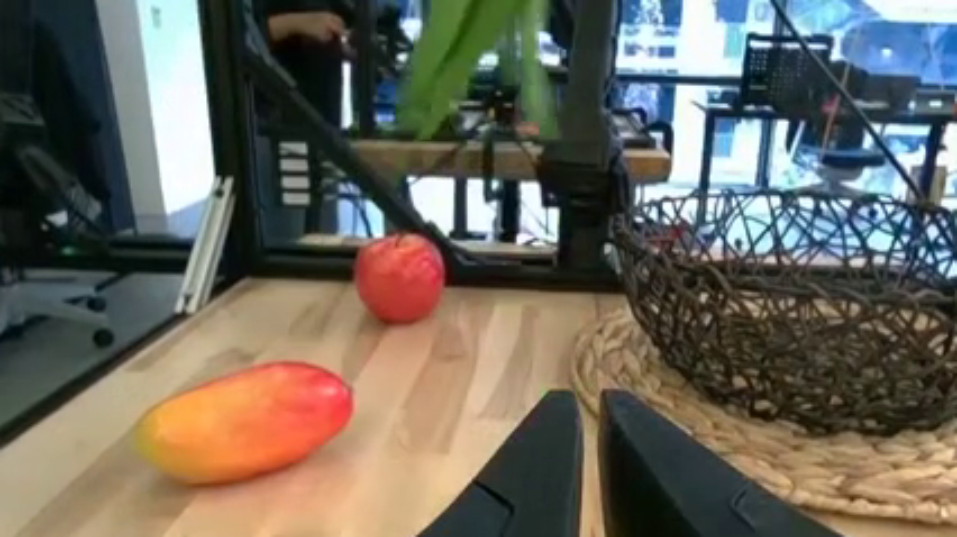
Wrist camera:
Q: How far does the basket at pixel (850, 311) sit to either side of the jaws? Reply in plain English.
A: Around 16.4cm to the right.
Q: What is the forward (approach-axis) distance from the jaw tips to the orange-red mango? Reply in plain English.
A: The orange-red mango: 25.7cm.
Q: Forward gap along the gripper's pointing direction between gripper tips and the basket at pixel (850, 311)? Reply in plain English.
A: Looks like 29.5cm.
Q: Left or right: where is the orange-red mango relative to the jaws? Reply in plain English.
A: Easy: left.
